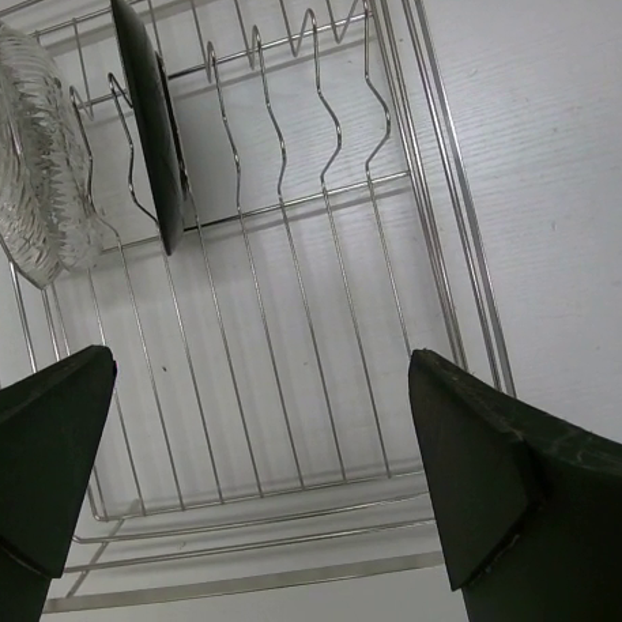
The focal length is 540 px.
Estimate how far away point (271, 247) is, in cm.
38.8
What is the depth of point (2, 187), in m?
0.293
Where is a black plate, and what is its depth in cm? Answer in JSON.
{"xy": [149, 97], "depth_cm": 27.1}
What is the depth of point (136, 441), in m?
0.412
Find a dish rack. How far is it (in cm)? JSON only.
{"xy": [257, 441], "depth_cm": 39.4}
